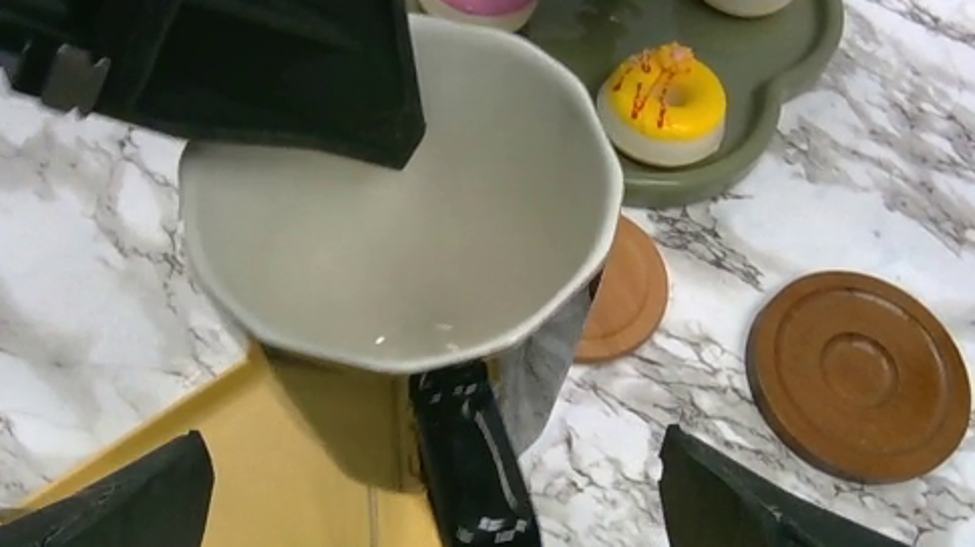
Input: Would the brown coaster seen at x=859, y=383 mostly fit inside a crop of the image's left half?
Output: no
Input: Which border of the frame, left or right, lies furthest from the brown coaster seen at x=859, y=383?
Output: left
